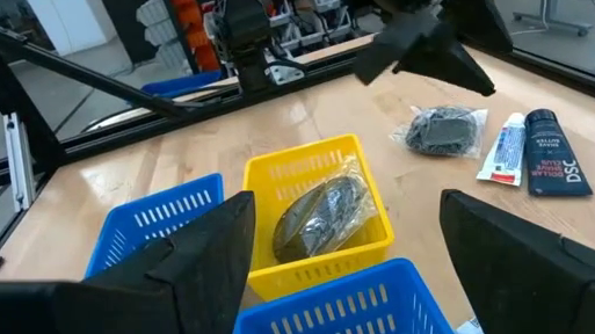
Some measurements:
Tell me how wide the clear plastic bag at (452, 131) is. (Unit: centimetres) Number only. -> 9.5
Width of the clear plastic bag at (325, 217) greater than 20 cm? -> no
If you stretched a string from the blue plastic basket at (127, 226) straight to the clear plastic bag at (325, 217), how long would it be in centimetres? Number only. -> 19.7
